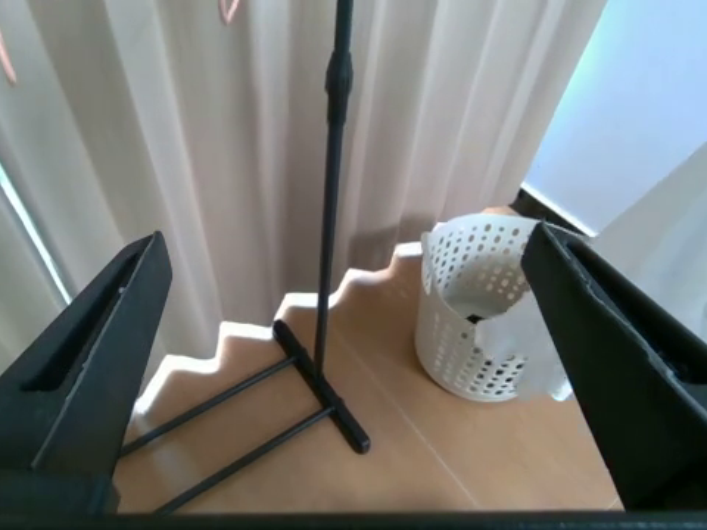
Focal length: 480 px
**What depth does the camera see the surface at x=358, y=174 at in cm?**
116.7 centimeters

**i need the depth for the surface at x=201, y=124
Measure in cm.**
80.3 centimeters

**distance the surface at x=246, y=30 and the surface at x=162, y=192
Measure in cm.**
28.8 centimeters

